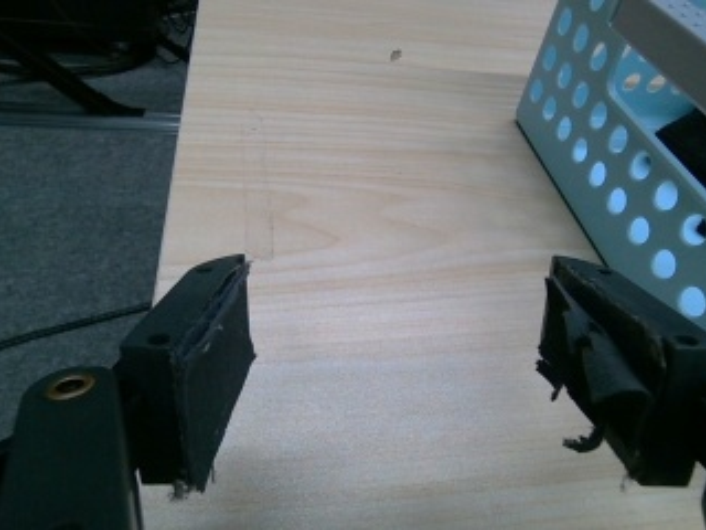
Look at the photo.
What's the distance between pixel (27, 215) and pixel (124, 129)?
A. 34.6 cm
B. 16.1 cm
A

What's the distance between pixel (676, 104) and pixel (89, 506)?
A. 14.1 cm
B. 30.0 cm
B

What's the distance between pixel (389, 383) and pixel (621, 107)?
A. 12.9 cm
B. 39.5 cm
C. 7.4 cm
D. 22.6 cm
A

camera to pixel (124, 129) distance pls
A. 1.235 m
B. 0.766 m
A

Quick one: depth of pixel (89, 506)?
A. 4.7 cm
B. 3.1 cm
A

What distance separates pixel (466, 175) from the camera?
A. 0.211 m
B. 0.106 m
A

